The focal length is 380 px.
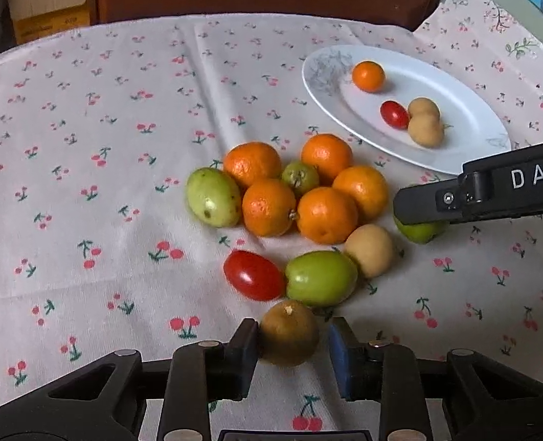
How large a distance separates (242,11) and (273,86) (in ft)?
0.547

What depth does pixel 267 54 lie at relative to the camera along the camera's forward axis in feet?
1.165

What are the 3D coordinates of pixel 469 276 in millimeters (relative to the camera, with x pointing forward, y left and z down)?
(210, -121, 34)

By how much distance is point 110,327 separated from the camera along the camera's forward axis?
0.532ft

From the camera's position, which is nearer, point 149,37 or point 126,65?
point 126,65

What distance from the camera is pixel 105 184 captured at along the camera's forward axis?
8.64 inches

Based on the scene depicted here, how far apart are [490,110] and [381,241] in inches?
10.25

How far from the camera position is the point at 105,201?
21.1 cm

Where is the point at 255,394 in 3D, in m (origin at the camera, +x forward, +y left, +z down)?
(0.153, 0.008, 0.075)

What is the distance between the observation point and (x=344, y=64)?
34.8cm

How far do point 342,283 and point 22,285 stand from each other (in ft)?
0.538

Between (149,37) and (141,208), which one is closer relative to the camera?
(141,208)

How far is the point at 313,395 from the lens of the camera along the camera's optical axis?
155 mm

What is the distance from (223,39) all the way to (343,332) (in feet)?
1.116

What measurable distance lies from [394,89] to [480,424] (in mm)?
341

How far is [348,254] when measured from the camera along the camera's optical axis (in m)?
0.195

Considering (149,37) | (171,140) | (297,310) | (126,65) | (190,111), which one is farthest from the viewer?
(149,37)

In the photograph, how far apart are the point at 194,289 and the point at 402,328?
0.353ft

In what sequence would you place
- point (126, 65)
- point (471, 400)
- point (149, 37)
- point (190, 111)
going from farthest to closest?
point (149, 37) → point (126, 65) → point (190, 111) → point (471, 400)

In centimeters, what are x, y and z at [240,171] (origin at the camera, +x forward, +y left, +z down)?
(21.3, 1.7, -2.7)

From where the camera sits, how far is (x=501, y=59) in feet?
1.214

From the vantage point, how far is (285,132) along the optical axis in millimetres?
276
